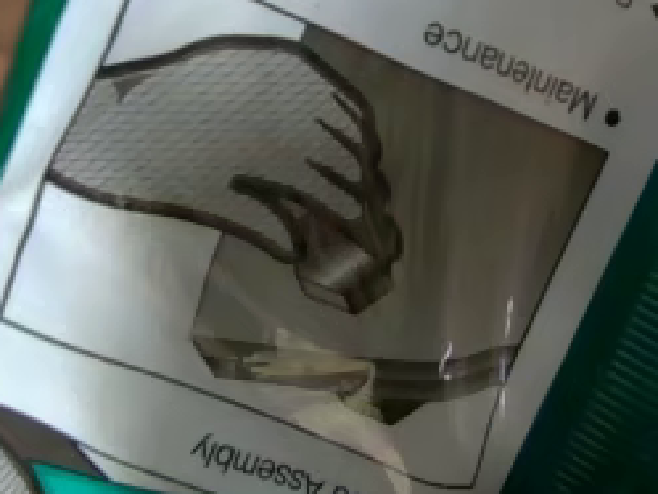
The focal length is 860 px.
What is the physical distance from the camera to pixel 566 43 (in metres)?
0.09

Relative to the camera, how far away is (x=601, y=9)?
90 mm

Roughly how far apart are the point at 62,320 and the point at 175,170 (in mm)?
21

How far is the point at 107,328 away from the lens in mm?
102

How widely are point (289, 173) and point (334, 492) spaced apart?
3.6 cm

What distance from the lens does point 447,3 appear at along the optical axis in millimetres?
92

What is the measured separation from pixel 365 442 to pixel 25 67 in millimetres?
55

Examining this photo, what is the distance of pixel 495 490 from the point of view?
96 mm

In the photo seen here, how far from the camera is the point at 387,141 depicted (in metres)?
0.10

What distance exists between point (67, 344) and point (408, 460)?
40 millimetres

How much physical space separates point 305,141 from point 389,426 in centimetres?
3.3

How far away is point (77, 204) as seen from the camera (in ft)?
0.34

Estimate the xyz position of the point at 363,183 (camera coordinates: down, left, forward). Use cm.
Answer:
(-0.7, -0.4, 9.6)

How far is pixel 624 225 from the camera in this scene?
0.09 meters

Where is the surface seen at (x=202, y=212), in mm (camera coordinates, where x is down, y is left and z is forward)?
(-4, 13, 99)

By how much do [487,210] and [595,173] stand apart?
0.01 metres

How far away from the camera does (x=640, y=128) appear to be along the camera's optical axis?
91 mm

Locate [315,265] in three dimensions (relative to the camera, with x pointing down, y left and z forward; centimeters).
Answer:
(0.2, 0.1, 9.8)
